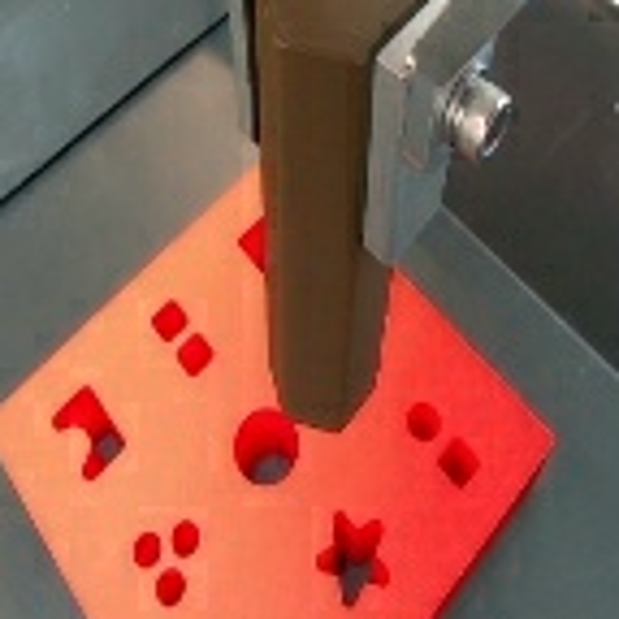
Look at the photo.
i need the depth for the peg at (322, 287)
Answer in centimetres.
Approx. 15.6 centimetres
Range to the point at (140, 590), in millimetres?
Approx. 343 millimetres
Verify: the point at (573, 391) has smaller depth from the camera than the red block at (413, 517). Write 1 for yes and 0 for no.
0
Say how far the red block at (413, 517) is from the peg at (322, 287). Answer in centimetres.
Approx. 22.3 centimetres
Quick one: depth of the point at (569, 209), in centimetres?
Approx. 40.6 centimetres
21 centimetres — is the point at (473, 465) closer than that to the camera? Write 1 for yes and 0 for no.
0
